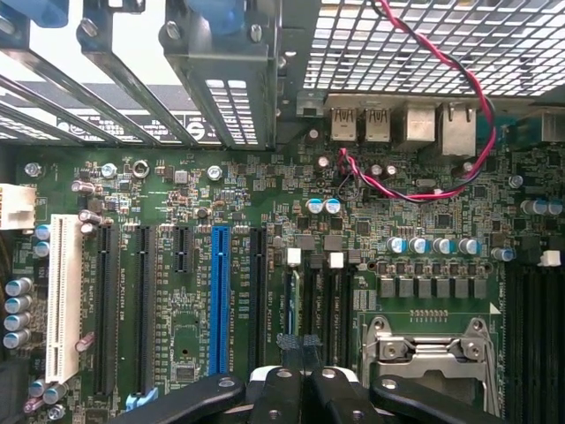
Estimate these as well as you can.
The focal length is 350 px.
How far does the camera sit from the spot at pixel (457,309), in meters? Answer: 0.195m.
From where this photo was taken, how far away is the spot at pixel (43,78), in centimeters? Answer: 10.4cm.
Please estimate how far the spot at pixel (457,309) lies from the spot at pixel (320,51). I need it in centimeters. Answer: 15.8cm.
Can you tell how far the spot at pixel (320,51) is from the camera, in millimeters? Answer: 123mm.
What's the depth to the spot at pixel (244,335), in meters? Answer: 0.192m.
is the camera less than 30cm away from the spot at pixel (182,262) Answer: Yes.
